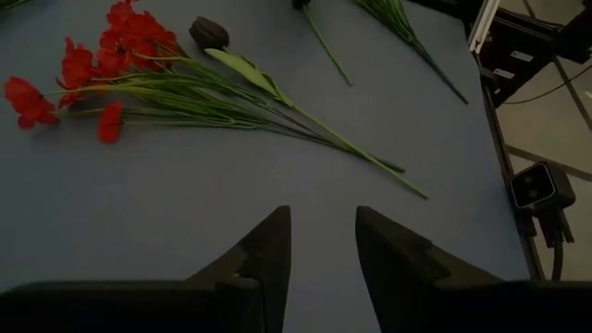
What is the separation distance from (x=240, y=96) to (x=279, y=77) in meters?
0.065

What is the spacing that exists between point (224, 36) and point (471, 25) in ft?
1.595

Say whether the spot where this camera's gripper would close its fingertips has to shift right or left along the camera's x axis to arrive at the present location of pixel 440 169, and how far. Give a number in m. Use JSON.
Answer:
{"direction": "right", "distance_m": 0.156}

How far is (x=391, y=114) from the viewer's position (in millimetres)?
381

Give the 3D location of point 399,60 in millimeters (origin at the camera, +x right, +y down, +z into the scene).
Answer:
(154, -165, 453)

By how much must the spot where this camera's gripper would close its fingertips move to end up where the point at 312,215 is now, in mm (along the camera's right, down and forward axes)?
(3, 23, 167)

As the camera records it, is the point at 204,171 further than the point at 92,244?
Yes

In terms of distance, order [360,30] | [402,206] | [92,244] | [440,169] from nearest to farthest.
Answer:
1. [92,244]
2. [402,206]
3. [440,169]
4. [360,30]

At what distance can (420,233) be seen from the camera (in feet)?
0.963

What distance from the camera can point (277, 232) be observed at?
0.082 metres

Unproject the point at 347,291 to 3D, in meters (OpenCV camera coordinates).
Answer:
(0.041, 0.101, 0.245)

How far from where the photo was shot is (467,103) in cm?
43.6

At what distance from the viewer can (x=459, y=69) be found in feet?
1.580

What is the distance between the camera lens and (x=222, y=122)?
0.305m

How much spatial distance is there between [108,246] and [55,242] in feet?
0.114

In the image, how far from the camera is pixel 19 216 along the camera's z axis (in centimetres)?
21.8

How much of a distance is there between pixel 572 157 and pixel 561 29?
5.469 ft

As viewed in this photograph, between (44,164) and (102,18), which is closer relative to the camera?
(44,164)

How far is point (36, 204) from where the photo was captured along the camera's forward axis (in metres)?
0.225

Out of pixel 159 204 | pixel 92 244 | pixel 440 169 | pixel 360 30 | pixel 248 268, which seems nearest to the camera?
pixel 248 268

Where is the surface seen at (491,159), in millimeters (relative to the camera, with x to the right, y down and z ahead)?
(248, -13, 380)

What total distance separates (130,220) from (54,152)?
0.093 m

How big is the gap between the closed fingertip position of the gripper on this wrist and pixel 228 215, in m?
0.164

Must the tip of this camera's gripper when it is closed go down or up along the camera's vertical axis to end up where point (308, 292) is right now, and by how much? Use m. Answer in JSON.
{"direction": "down", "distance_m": 0.079}

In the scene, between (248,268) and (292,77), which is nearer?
(248,268)

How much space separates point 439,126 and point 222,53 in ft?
0.939

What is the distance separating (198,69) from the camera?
0.324 metres
